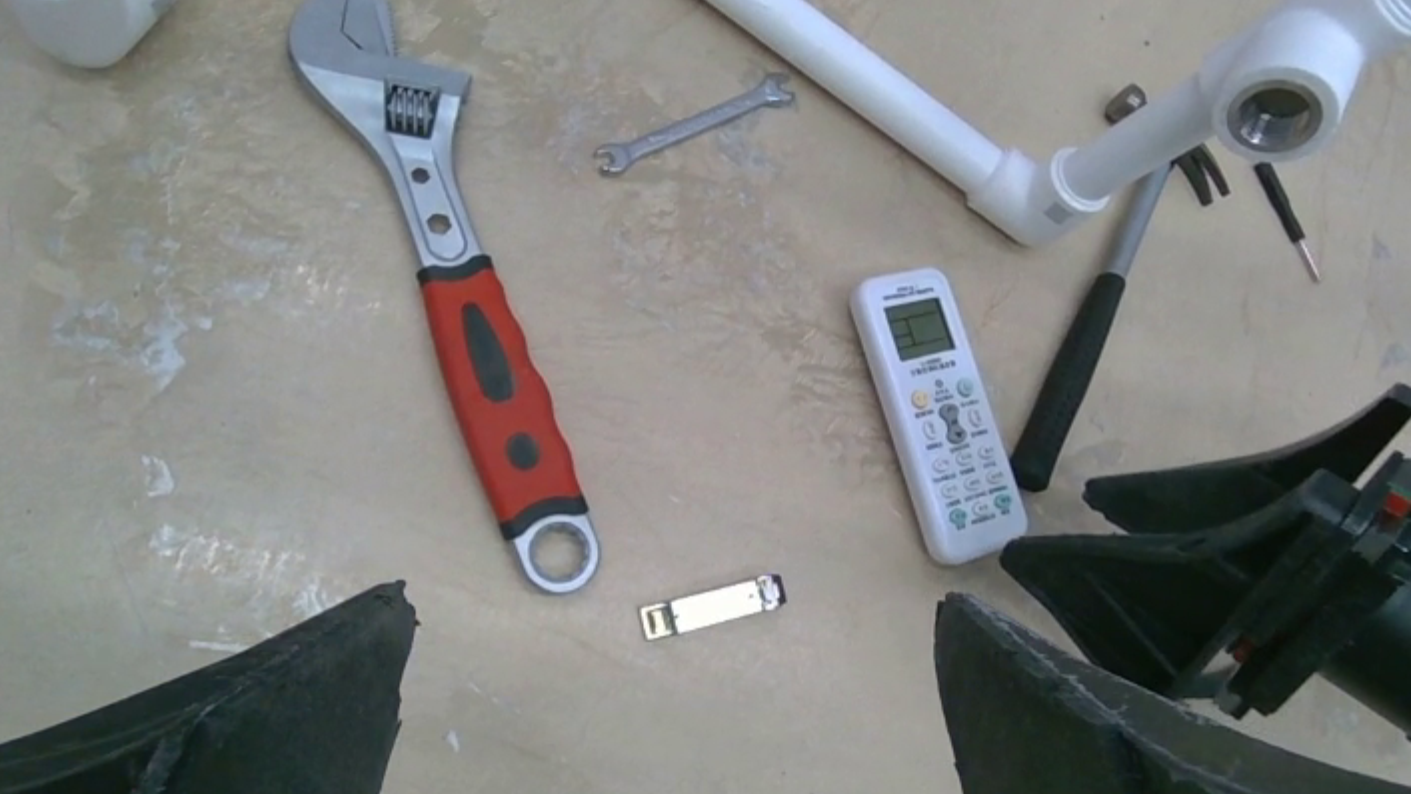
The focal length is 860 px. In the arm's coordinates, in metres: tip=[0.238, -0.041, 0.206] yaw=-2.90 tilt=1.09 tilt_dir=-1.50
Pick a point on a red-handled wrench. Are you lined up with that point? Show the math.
Red-handled wrench: at (392, 95)
Where the gripper would land if lowered vertically: (539, 632)
Gap right in the picture ≈ -0.069 m
Gap up in the picture ≈ 0.203 m
Picture right, in the arm's axes = (cos(yaw), sin(yaw)) = (cos(-2.90), sin(-2.90)) = (-0.971, -0.239)
Picture up, in the arm's axes = (-sin(yaw), cos(yaw)) = (0.239, -0.971)
Move = gap right × picture right + gap up × picture up = -0.069 × (-0.971, -0.239) + 0.203 × (0.239, -0.971) = (0.116, -0.181) m
New position = tip + move = (0.238, -0.041) + (0.116, -0.181) = (0.354, -0.222) m
Length of the move = √(0.116² + (-0.181)²) = 0.215 m
Lined up (within 0.02 m)? 0.215 ≥ 0.02, so no
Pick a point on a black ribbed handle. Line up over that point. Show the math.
Black ribbed handle: at (1070, 375)
Where the gripper would land if lowered vertically: (539, 632)
Gap right in the picture ≈ 0.246 m
Gap up in the picture ≈ 0.125 m
Picture right, in the arm's axes = (cos(yaw), sin(yaw)) = (cos(-2.90), sin(-2.90)) = (-0.971, -0.239)
Picture up, in the arm's axes = (-sin(yaw), cos(yaw)) = (0.239, -0.971)
Move = gap right × picture right + gap up × picture up = 0.246 × (-0.971, -0.239) + 0.125 × (0.239, -0.971) = (-0.209, -0.180) m
New position = tip + move = (0.238, -0.041) + (-0.209, -0.180) = (0.029, -0.221) m
Length of the move = √((-0.209)² + (-0.180)²) = 0.276 m
Lined up before the move (within 0.02 m)? 0.276 ≥ 0.02, so no
